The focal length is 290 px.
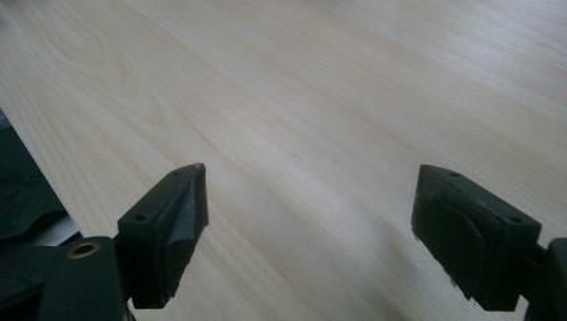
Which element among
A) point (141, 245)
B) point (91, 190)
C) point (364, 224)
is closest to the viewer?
point (141, 245)

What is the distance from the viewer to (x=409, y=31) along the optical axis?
17.5 centimetres

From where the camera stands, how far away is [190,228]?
83 millimetres

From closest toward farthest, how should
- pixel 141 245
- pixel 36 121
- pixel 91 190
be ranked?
1. pixel 141 245
2. pixel 91 190
3. pixel 36 121

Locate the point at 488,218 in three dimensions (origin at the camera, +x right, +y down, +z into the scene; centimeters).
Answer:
(4.7, 1.3, 6.6)

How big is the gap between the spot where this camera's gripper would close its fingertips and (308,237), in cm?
2.9

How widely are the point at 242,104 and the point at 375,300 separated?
0.375ft

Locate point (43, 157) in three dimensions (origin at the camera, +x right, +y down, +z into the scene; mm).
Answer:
(-133, -2, 160)

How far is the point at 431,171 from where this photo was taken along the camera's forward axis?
0.285 ft

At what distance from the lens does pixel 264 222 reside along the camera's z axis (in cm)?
12.9

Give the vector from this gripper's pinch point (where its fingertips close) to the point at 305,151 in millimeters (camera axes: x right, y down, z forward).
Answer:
(2, -11, 32)

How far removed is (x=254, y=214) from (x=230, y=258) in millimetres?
21

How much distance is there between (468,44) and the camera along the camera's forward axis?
0.542 feet

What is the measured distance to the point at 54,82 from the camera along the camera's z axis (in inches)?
7.41

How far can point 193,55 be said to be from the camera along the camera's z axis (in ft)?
0.609

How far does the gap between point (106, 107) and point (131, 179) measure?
57 mm

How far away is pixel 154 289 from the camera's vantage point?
0.216 feet

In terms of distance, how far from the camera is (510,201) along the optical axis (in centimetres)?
12.2

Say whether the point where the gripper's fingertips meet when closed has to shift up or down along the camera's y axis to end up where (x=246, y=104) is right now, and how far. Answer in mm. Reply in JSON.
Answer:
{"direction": "up", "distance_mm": 37}

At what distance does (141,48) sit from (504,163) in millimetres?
220

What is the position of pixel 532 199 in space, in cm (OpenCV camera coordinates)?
(10.5, 1.7, 12.2)

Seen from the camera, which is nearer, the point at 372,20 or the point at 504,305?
the point at 504,305

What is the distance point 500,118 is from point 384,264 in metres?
0.094

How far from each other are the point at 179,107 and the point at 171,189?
101 millimetres

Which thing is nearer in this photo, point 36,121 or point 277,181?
point 277,181

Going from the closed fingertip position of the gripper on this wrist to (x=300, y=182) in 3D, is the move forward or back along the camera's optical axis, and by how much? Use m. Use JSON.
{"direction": "forward", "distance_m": 0.024}

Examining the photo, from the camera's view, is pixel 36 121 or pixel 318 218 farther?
pixel 36 121
